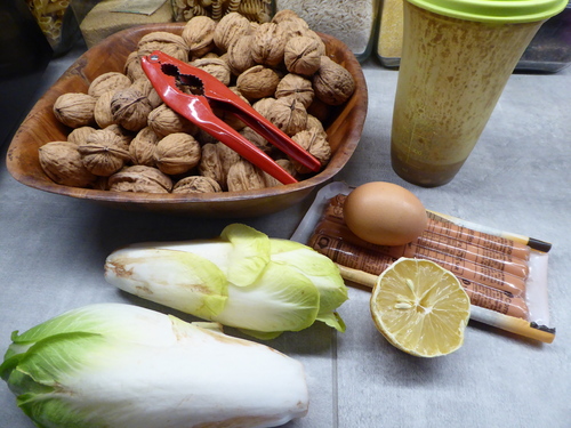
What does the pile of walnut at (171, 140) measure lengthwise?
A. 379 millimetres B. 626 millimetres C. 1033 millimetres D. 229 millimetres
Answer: D. 229 millimetres
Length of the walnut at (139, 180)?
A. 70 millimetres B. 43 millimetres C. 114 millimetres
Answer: B. 43 millimetres
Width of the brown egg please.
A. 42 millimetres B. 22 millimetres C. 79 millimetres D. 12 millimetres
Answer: A. 42 millimetres
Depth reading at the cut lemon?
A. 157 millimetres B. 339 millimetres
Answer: B. 339 millimetres
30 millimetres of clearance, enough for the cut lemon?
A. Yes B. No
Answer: B. No
